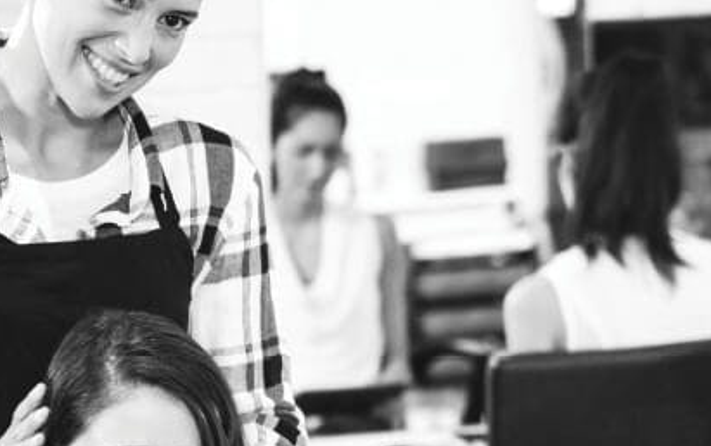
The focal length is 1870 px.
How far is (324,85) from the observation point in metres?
3.22

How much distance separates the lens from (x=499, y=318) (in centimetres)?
335

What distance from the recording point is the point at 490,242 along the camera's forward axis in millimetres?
3333

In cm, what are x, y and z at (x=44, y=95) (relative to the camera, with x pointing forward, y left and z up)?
(163, 27, 11)

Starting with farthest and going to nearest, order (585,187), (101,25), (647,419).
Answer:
1. (585,187)
2. (647,419)
3. (101,25)

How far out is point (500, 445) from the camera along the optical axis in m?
2.48

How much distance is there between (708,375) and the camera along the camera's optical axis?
252 centimetres

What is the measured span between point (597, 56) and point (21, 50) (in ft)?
6.31

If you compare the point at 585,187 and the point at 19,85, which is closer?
the point at 19,85

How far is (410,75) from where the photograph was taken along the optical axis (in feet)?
10.7

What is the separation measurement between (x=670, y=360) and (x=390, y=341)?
2.93ft

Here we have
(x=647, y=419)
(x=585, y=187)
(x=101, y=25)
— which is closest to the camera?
(x=101, y=25)

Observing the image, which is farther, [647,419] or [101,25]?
[647,419]

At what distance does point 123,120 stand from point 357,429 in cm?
166

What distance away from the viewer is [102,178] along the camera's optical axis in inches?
65.1

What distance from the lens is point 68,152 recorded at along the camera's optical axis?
5.41ft

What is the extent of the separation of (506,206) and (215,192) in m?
1.65

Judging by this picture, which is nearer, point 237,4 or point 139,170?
point 139,170

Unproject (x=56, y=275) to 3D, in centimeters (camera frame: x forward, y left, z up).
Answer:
(160, 26, -5)

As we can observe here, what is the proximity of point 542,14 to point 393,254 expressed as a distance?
51 cm

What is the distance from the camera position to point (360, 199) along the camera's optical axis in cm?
326

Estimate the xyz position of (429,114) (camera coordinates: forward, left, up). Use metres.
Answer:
(3.28, -0.13, 0.19)

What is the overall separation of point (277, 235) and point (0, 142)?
64.1 inches
